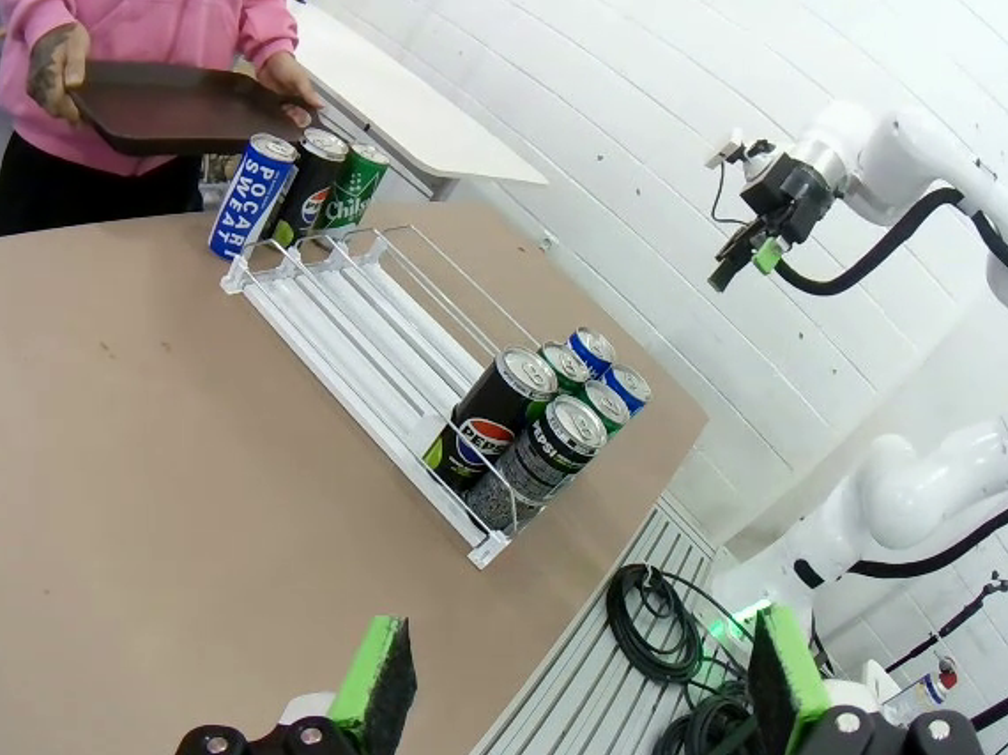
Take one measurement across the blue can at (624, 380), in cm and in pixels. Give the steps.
Actual size ≈ 5.1 cm
Endpoints: (612, 365), (644, 405)
Apparent size = √((644 − 612)² + (405 − 365)²) = 51 px
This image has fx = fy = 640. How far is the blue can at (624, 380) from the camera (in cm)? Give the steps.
Distance from the camera = focal length × actual size / apparent size = 640 × 5.1 / 51 = 64.0 cm
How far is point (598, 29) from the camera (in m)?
1.756
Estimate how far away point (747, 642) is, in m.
0.895
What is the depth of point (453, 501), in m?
0.564
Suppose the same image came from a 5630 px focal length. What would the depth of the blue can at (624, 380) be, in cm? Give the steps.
Distance from the camera = focal length × actual size / apparent size = 5630 × 5.1 / 51 = 563.0 cm
